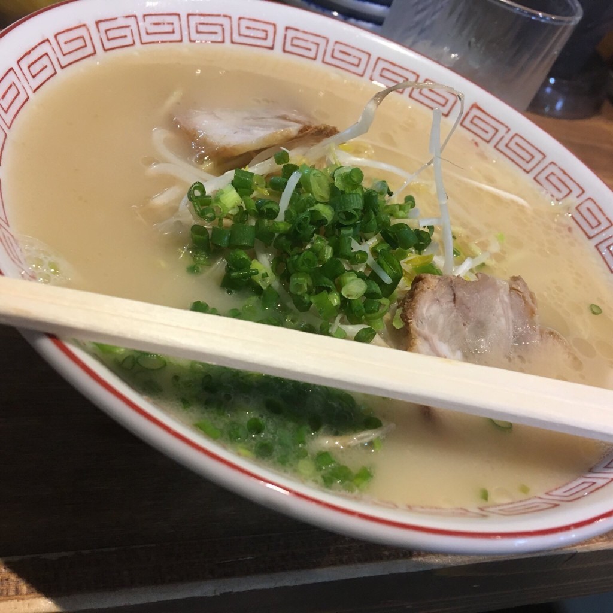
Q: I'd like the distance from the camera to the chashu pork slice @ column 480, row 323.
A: 24.5 centimetres
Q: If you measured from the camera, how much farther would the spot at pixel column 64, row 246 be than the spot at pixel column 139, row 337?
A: 4.3 centimetres
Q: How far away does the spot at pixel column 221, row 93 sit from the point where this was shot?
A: 30.4 centimetres
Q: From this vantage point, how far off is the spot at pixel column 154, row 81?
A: 29.4 centimetres
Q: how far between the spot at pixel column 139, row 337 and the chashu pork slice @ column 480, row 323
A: 10.8 centimetres
